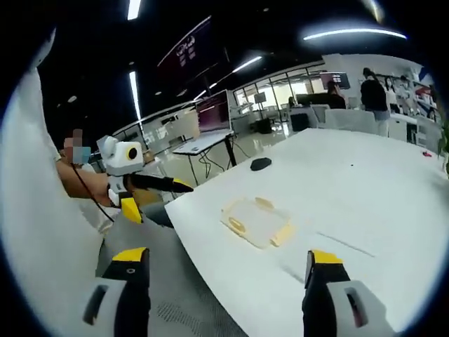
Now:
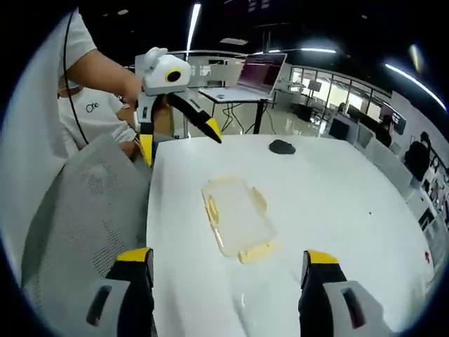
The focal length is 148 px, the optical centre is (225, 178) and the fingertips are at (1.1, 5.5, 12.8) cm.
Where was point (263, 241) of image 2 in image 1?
[283, 225]
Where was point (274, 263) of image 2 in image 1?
[300, 233]
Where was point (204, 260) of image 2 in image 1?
[249, 259]
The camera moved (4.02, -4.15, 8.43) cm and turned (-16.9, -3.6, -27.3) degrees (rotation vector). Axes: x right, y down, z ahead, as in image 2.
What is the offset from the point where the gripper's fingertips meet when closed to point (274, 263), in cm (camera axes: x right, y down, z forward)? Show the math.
Match in image 1: (300, 233)
Lens distortion: noticeable, but triangulation still works here
With the camera's turn undone = (300, 233) rotated by (16.9, 3.6, 27.3) degrees = (282, 217)
Parallax in y = 217 - 263 = -46 px
Pixels from centre = 217 - 178 = 39 px
Depth = (focal length * move down - pixels from centre * move ahead) / parallax = (148 * (-4.15) - 39 * 8.43) / (-46) = (-614.2 - 328.77) / (-46) = -942.97 / (-46) = 20.5 cm
Right of the camera ≈ 8.1 cm
Down from the camera ≈ 14.0 cm
From the fingertips = (right, down, depth) - fingertips = (8.1, 14.0, 20.5) - (1.1, 5.5, 12.8) = (7.0, 8.5, 7.7) cm
Would the fingertips close on that exact spot? no
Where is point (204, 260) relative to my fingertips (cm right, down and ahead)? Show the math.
Match in image 1: (249, 259)
Lens distortion: noticeable, but triangulation still works here
With the camera's turn undone = (249, 259) rotated by (16.9, 3.6, 27.3) degrees = (229, 214)
Parallax in y = 214 - 260 = -46 px
Pixels from centre = 214 - 178 = 36 px
Depth = (focal length * move down - pixels from centre * move ahead) / parallax = (148 * (-4.15) - 36 * 8.43) / (-46) = (-614.2 - 303.48) / (-46) = -917.68 / (-46) = 19.9 cm
Right of the camera ≈ -3.2 cm
Down from the camera ≈ 12.6 cm
From the fingertips = (right, down, depth) - fingertips = (-3.2, 12.6, 19.9) - (1.1, 5.5, 12.8) = (-4.3, 7.1, 7.1) cm
Would the fingertips close on that exact spot? no
